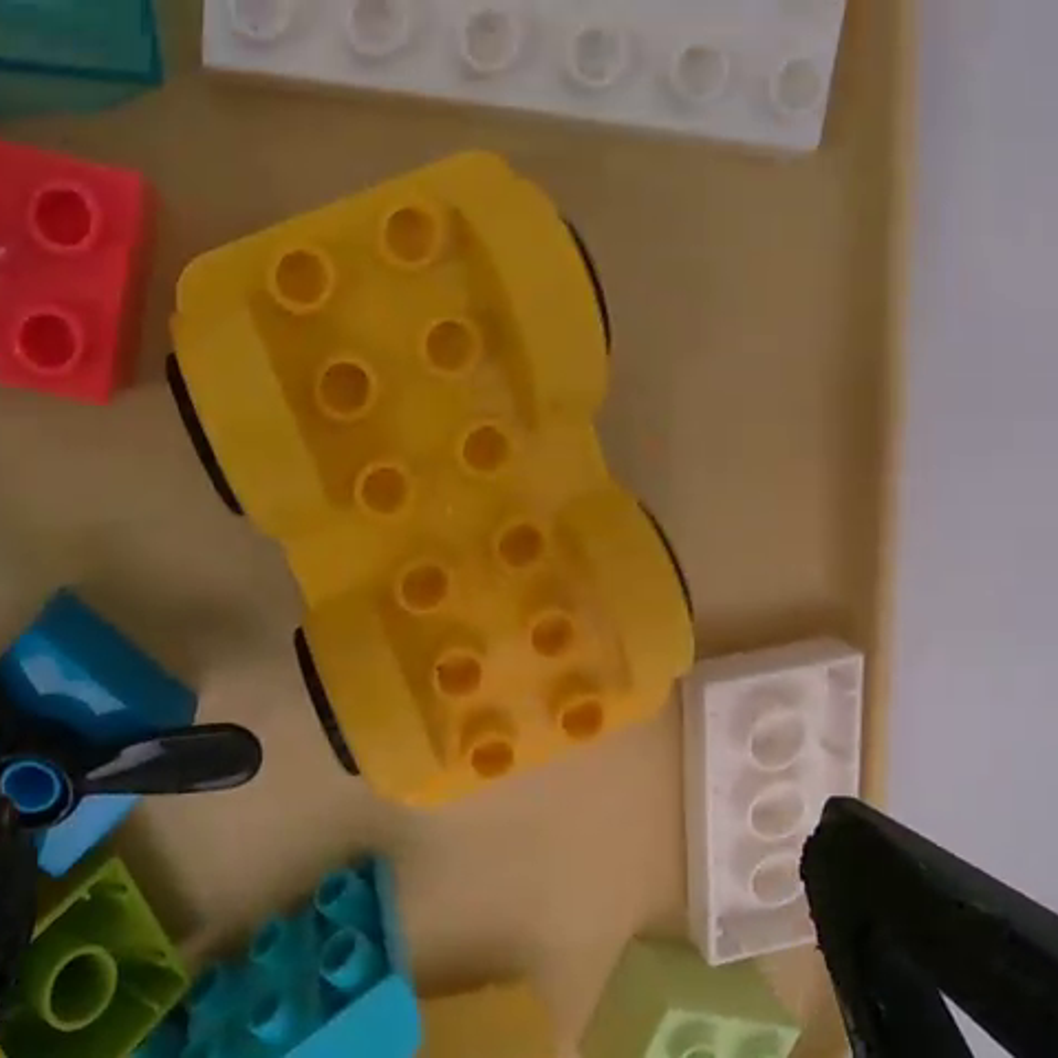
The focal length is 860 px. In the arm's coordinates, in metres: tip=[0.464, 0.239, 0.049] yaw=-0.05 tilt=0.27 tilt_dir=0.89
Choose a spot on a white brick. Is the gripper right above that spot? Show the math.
White brick: at (776, 801)
Spot straight below the gripper: (373, 711)
Offset right in the image ≈ 0.082 m
Offset up in the image ≈ -0.035 m
Image right, in the arm's axes = (cos(yaw), sin(yaw)) = (cos(-0.05), sin(-0.05)) = (0.999, -0.050)
Image up, in the arm's axes = (-sin(yaw), cos(yaw)) = (0.050, 0.999)
Move = offset right × image right + offset up × image up = 0.082 × (0.999, -0.050) + (-0.035) × (0.050, 0.999) = (0.080, -0.039) m
New position = tip + move = (0.464, 0.239) + (0.080, -0.039) = (0.544, 0.200) m
Distance to move = √(0.080² + (-0.039)²) = 0.089 m
Lined up (within 0.02 m)? 0.089 ≥ 0.02, so no
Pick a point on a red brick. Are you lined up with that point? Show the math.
Red brick: at (12, 258)
Spot straight below the gripper: (373, 711)
Offset right in the image ≈ -0.047 m
Offset up in the image ≈ 0.066 m
Image right, in the arm's axes = (cos(yaw), sin(yaw)) = (cos(-0.05), sin(-0.05)) = (0.999, -0.050)
Image up, in the arm's axes = (-sin(yaw), cos(yaw)) = (0.050, 0.999)
Move = offset right × image right + offset up × image up = -0.047 × (0.999, -0.050) + 0.066 × (0.050, 0.999) = (-0.044, 0.068) m
New position = tip + move = (0.464, 0.239) + (-0.044, 0.068) = (0.420, 0.307) m
Distance to move = √((-0.044)² + 0.068²) = 0.081 m
Lined up (within 0.02 m)? 0.081 ≥ 0.02, so no
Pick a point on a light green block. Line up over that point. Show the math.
Light green block: at (688, 1008)
Spot straight below the gripper: (373, 711)
Offset right in the image ≈ 0.064 m
Offset up in the image ≈ -0.077 m
Image right, in the arm's axes = (cos(yaw), sin(yaw)) = (cos(-0.05), sin(-0.05)) = (0.999, -0.050)
Image up, in the arm's axes = (-sin(yaw), cos(yaw)) = (0.050, 0.999)
Move = offset right × image right + offset up × image up = 0.064 × (0.999, -0.050) + (-0.077) × (0.050, 0.999) = (0.060, -0.080) m
New position = tip + move = (0.464, 0.239) + (0.060, -0.080) = (0.524, 0.159) m
Distance to move = √(0.060² + (-0.080)²) = 0.100 m
Lined up before moving (within 0.02 m)? 0.100 ≥ 0.02, so no
